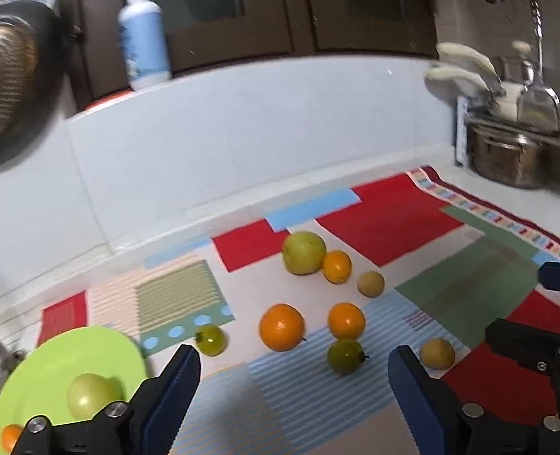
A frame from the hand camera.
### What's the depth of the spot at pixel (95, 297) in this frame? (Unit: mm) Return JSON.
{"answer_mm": 366}

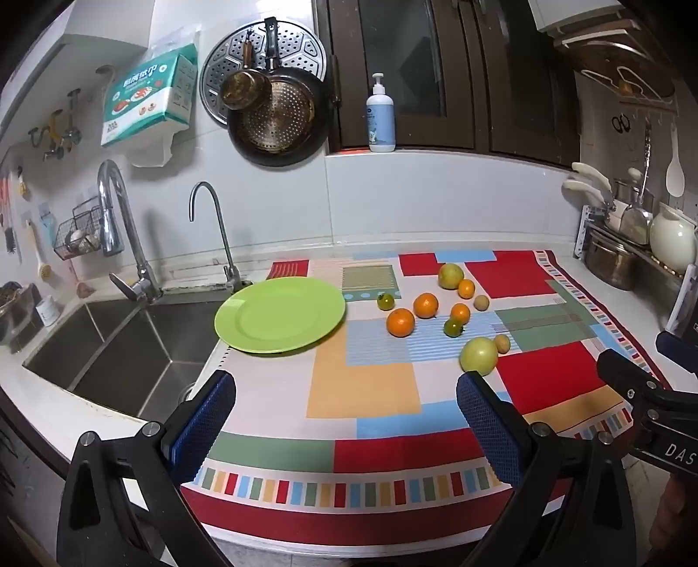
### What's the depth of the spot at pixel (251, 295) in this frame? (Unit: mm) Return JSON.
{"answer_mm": 497}

